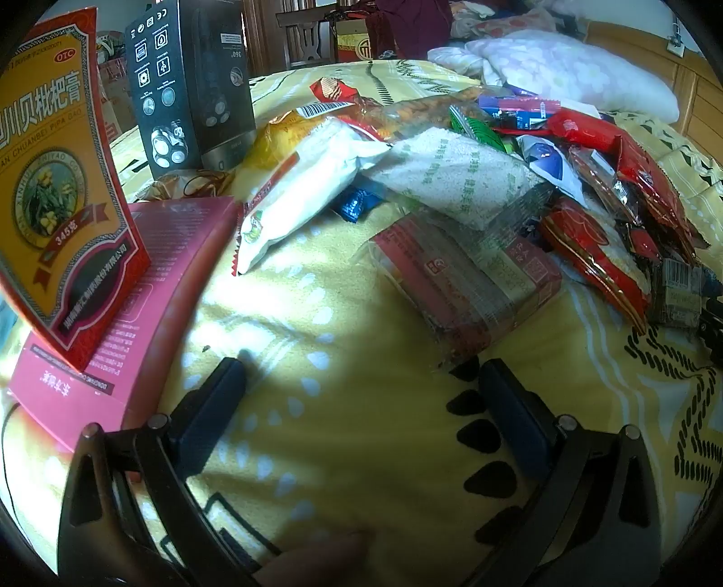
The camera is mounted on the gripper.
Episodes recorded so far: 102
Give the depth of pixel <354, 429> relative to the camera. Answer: 82mm
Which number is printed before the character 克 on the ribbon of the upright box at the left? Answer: 345
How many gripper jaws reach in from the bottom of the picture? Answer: There are two gripper jaws.
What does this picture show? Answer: A two-jawed gripper is held over a bed with a yellow patterned cover, on which packaged snacks and several boxes are scattered.
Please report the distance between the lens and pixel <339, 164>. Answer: 135mm
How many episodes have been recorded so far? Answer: So far, 102 episodes have been recorded.
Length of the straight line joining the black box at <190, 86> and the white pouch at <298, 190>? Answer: 145mm
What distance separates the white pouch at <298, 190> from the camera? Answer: 139mm
